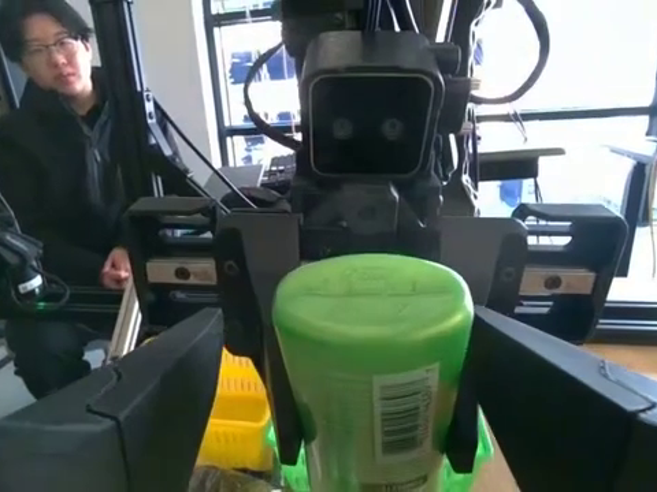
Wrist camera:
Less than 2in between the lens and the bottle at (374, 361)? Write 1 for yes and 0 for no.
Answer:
0
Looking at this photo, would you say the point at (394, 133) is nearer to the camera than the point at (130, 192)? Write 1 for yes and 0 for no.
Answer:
1
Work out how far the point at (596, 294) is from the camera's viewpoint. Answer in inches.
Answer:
6.7in
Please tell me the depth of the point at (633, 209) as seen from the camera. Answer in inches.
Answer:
85.4in
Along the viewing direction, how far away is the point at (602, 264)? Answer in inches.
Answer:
6.6in
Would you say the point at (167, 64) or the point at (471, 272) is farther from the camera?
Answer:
The point at (167, 64)
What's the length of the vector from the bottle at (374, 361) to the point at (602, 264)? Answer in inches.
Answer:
5.1in
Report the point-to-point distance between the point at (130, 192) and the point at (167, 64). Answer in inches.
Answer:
116.5in
